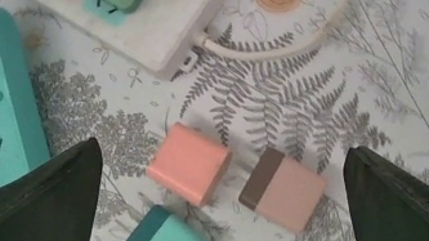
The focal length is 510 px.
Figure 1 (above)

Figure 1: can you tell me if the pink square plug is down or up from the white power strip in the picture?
down
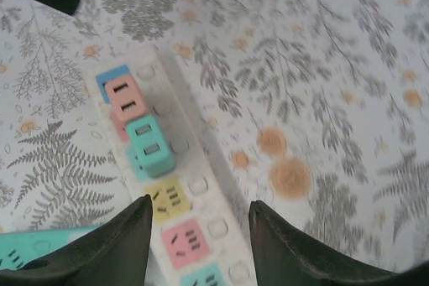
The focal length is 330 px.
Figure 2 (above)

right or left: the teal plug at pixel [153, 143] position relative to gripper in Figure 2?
left
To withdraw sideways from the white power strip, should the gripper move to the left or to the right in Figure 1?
right
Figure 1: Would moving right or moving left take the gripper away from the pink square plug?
right
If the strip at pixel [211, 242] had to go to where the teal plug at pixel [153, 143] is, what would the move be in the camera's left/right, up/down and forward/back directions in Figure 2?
left: 4.6 cm, up: 8.3 cm, back: 2.5 cm
